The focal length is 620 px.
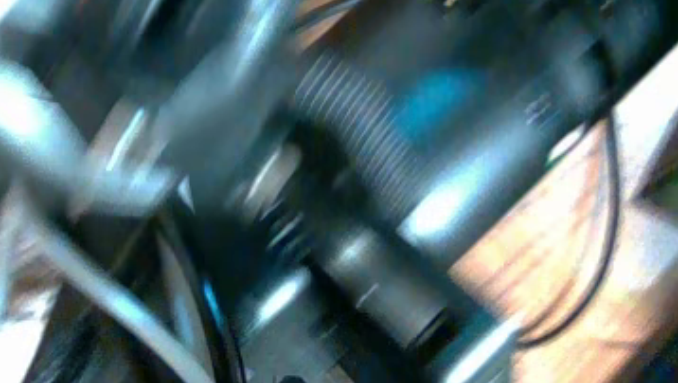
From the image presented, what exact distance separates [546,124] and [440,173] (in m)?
0.024

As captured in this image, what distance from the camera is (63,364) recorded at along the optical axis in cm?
10.9

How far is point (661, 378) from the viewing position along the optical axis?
0.364 meters

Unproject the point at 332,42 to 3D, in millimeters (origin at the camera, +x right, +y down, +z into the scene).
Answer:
(-2, -28, 116)

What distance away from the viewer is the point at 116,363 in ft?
0.328

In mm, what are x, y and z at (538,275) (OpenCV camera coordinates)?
(92, 40, 306)

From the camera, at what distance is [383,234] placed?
0.357 feet

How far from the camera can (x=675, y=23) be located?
0.133 metres

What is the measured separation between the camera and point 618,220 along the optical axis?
1.102 ft

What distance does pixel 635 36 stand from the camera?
0.419 feet

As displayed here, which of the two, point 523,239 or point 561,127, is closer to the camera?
point 561,127

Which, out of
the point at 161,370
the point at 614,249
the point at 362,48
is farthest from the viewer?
the point at 614,249

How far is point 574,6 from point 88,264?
0.319 ft

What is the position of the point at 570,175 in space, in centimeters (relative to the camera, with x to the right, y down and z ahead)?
(10.6, -0.7, 30.8)

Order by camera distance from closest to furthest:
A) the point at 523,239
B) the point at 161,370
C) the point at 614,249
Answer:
the point at 161,370, the point at 523,239, the point at 614,249

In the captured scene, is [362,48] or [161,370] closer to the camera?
[161,370]

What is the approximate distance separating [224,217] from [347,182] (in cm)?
2.3

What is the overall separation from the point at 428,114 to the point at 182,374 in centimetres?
6.0

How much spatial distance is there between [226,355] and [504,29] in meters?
0.075

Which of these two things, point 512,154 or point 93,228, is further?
point 512,154

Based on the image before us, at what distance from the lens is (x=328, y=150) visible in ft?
0.357

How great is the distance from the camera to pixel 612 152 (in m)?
0.325
